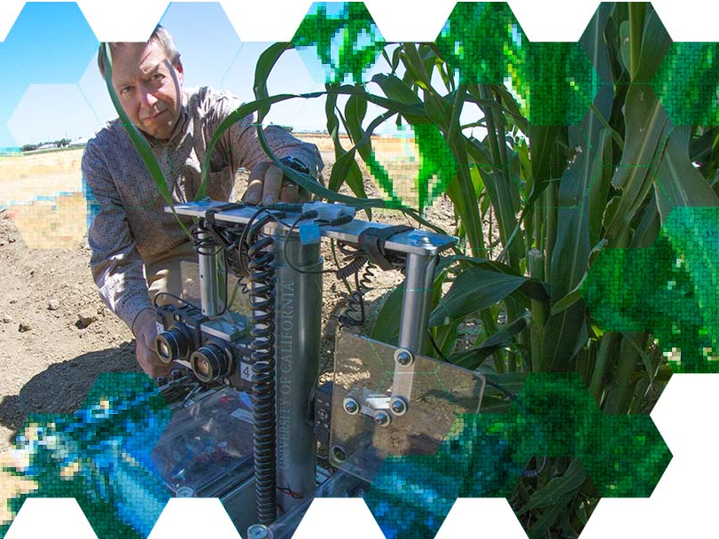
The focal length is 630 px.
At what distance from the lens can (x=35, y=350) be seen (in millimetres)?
1218

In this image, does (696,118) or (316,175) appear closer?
(696,118)

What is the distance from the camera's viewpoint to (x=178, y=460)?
116cm

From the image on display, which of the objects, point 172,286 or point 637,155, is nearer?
point 637,155

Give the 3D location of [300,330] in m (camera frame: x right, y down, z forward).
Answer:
(-0.09, 0.10, 0.98)

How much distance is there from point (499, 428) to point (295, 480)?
35 cm

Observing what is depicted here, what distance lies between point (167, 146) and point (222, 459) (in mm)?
625

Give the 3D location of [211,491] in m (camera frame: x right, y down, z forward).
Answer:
(-0.26, 0.39, 1.11)

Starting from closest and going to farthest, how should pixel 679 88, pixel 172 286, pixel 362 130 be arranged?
pixel 679 88 → pixel 362 130 → pixel 172 286

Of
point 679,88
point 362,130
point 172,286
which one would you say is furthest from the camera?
point 172,286

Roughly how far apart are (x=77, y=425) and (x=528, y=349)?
2.67 ft

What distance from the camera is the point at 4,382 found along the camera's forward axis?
1188 mm

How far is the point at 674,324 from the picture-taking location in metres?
0.97

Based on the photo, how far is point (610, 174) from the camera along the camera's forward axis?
3.22 ft

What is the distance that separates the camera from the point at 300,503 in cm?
105

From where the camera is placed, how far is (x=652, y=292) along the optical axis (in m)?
0.97

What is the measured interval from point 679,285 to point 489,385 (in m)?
0.32

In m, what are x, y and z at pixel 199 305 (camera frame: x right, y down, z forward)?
(-0.30, 0.07, 1.17)

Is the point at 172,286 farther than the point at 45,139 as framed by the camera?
Yes

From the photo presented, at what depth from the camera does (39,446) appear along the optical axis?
1.08 m

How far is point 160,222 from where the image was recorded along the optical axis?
4.54 ft

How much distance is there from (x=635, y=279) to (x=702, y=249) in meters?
0.10

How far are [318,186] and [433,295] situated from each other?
37 cm
